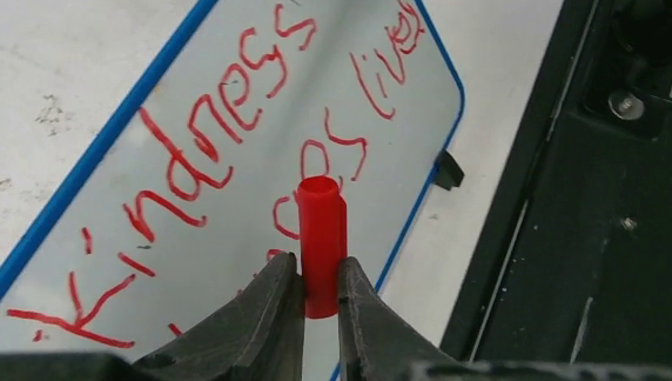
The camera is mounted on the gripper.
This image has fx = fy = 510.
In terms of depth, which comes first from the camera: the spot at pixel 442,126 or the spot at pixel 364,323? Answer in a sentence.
Out of the spot at pixel 442,126 and the spot at pixel 364,323, closest to the camera is the spot at pixel 364,323.
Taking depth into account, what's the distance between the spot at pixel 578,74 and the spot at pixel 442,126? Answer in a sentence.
The segment joining the spot at pixel 578,74 and the spot at pixel 442,126 has a length of 16.0 cm.
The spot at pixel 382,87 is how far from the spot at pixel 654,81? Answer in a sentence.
The estimated distance from the spot at pixel 382,87 to the spot at pixel 654,81 is 28.2 cm.
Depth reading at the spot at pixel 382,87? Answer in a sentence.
From the viewpoint of this photo, the spot at pixel 382,87 is 32.2 cm away.
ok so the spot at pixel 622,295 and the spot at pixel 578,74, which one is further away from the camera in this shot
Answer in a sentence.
Given the spot at pixel 622,295 and the spot at pixel 578,74, the farther one from the lens is the spot at pixel 578,74.
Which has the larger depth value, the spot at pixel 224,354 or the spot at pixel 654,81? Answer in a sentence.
Comparing the spot at pixel 654,81 and the spot at pixel 224,354, the more distant object is the spot at pixel 654,81.
